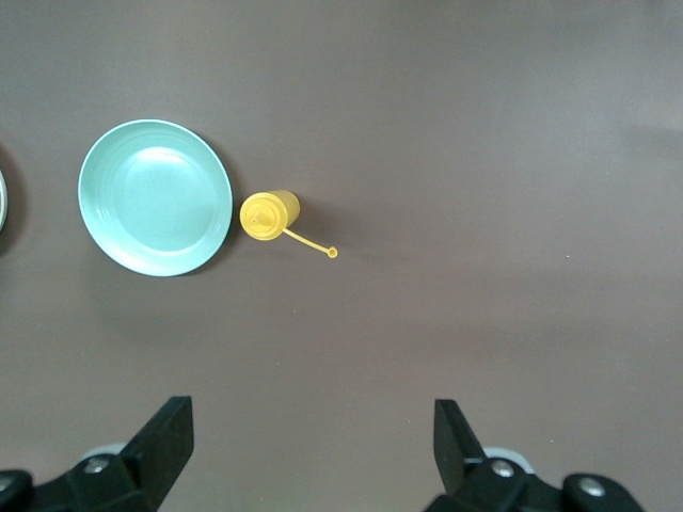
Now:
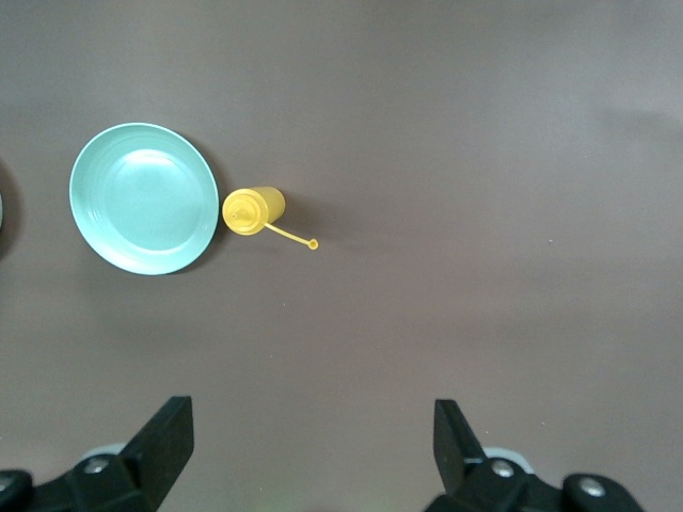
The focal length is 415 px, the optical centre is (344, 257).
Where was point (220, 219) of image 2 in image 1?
[234, 222]
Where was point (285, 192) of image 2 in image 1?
[300, 196]
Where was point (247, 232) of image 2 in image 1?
[265, 237]
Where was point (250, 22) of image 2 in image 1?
[272, 22]
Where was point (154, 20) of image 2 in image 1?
[173, 15]
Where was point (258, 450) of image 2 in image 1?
[261, 458]
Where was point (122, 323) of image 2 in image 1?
[126, 324]
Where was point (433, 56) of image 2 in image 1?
[458, 63]
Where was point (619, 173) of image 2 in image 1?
[640, 190]
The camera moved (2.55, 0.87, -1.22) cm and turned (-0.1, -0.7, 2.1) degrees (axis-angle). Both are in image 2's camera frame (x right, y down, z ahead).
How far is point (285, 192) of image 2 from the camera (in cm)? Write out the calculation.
Match in image 1: (300, 196)
Lens distortion: small
Without the rotation = (300, 196) rotated by (0.1, 0.7, -2.1) degrees = (303, 197)
Disparity in x = 303 − 285 = 18 px
Pixels from centre = 303 − 344 = -41 px
Depth = (focal length × move right − pixels from centre × move ahead) ÷ disparity = (415 × 2.55 − (-41) × (-1.22)) ÷ 18 = (1058.25 − 50.02) ÷ 18 = 1008.23 ÷ 18 = 56.0 cm
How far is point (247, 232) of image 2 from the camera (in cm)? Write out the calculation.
Match in image 1: (265, 237)
Lens distortion: small
Without the rotation = (265, 237) rotated by (0.1, 0.7, -2.1) degrees = (270, 239)
Disparity in x = 270 − 247 = 23 px
Pixels from centre = 270 − 344 = -74 px
Depth = (focal length × move right − pixels from centre × move ahead) ÷ disparity = (415 × 2.55 − (-74) × (-1.22)) ÷ 23 = (1058.25 − 90.28) ÷ 23 = 967.97 ÷ 23 = 42.1 cm
